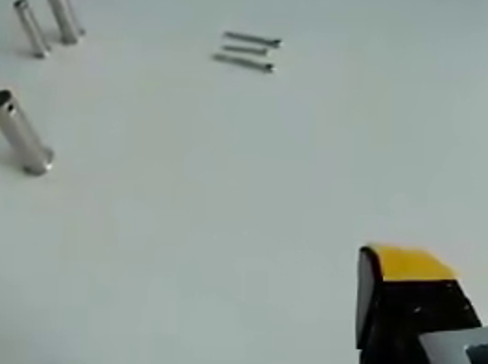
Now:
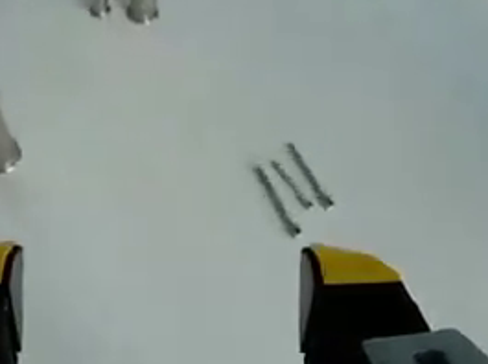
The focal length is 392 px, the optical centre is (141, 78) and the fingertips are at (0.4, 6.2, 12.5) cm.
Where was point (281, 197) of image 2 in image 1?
[243, 58]
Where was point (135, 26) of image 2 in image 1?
[74, 47]
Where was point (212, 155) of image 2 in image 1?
[181, 68]
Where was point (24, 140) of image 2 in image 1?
[50, 142]
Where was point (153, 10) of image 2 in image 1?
[79, 29]
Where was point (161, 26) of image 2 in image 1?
[93, 35]
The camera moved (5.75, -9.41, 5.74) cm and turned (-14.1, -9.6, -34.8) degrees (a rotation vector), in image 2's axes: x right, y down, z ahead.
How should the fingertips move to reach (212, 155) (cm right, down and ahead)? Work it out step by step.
Same point in image 1: (181, 68)
Lens distortion: small
Corrected for the turn = (181, 68) rotated by (14.1, 9.6, 34.8) degrees = (276, 20)
Disparity in y = 20 - 155 = -135 px
Pixels from centre = 20 - 78 = -58 px
Depth = (focal length * move down - pixels from centre * move ahead) / disparity = (392 * (-9.41) - (-58) * 5.74) / (-135) = (-3688.72 - (-332.92)) / (-135) = -3355.8 / (-135) = 24.9 cm
Right of the camera = (x - centre x) * depth / focal length = (212 - 141) * 24.9 / 392 = 4.5 cm
Down from the camera = (y - centre y) * depth / focal length = (155 - 78) * 24.9 / 392 = 4.9 cm
From the fingertips = (right, down, depth) - fingertips = (4.5, 4.9, 24.9) - (0.4, 6.2, 12.5) = (4.1, -1.3, 12.4) cm
Between the fingers? no
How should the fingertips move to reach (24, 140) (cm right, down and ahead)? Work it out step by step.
Same point in image 1: (50, 142)
Lens distortion: small
Corrected for the turn = (50, 142) rotated by (14.1, 9.6, 34.8) degrees = (122, 7)
Disparity in y = 7 - 140 = -133 px
Pixels from centre = 7 - 78 = -71 px
Depth = (focal length * move down - pixels from centre * move ahead) / disparity = (392 * (-9.41) - (-71) * 5.74) / (-133) = (-3688.72 - (-407.54)) / (-133) = -3281.18 / (-133) = 24.7 cm
Right of the camera ~ -7.7 cm
Down from the camera ~ 4.1 cm
From the fingertips = (right, down, depth) - fingertips = (-7.7, 4.1, 24.7) - (0.4, 6.2, 12.5) = (-8.1, -2.1, 12.2) cm
Between the fingers? no
